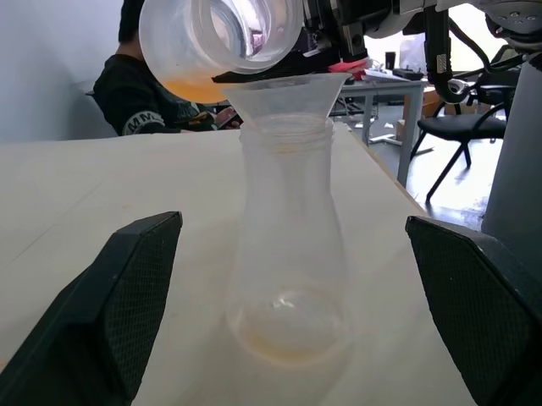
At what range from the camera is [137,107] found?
895mm

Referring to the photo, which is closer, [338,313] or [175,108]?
[338,313]

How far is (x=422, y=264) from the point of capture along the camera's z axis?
0.306 feet

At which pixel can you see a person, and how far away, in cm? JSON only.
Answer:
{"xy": [152, 106], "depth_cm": 92.3}

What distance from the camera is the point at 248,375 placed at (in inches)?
7.75

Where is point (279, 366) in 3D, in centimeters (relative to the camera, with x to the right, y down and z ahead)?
(0.6, 9.8, 20.1)

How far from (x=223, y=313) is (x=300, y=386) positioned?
0.07 m

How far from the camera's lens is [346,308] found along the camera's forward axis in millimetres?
238

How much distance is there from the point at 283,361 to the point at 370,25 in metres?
0.21

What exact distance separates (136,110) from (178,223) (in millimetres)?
897

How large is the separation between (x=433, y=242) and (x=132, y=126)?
36.27 inches

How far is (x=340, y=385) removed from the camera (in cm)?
18.9

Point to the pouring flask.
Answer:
(216, 38)

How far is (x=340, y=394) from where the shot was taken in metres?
0.18

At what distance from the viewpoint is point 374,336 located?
218mm

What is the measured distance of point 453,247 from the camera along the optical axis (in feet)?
0.25

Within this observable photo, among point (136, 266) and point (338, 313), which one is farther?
point (338, 313)

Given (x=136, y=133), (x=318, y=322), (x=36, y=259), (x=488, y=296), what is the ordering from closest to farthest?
(x=488, y=296)
(x=318, y=322)
(x=36, y=259)
(x=136, y=133)

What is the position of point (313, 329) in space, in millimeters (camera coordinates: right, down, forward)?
(30, 84, 224)
